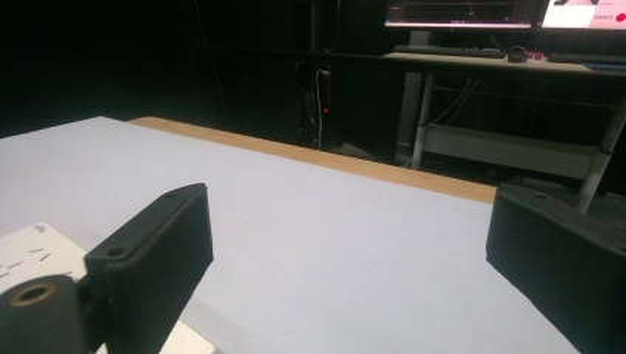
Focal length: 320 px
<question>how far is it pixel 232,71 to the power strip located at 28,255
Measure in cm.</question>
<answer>157.7 centimeters</answer>
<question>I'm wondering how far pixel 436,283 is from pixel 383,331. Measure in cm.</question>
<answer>6.8 centimeters</answer>
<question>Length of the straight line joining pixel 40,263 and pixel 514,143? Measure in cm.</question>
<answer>197.7 centimeters</answer>
